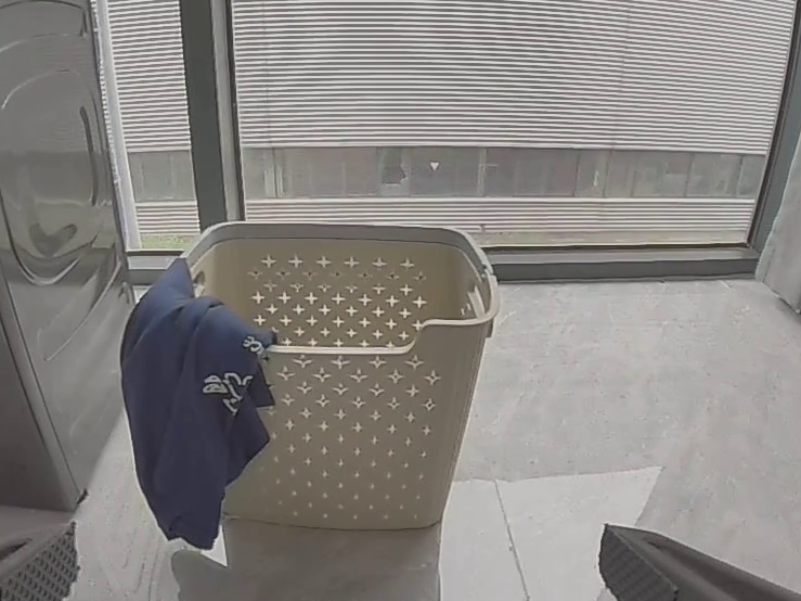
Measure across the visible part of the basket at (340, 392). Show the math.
Actual span ≈ 41.6 cm
Endpoints: (337, 528), (345, 225)
Apparent span = sqrt((345 - 337)^2 + (528 - 225)^2) = 303 px
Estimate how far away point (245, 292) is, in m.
0.833
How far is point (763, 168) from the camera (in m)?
1.294
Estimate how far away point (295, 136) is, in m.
1.278
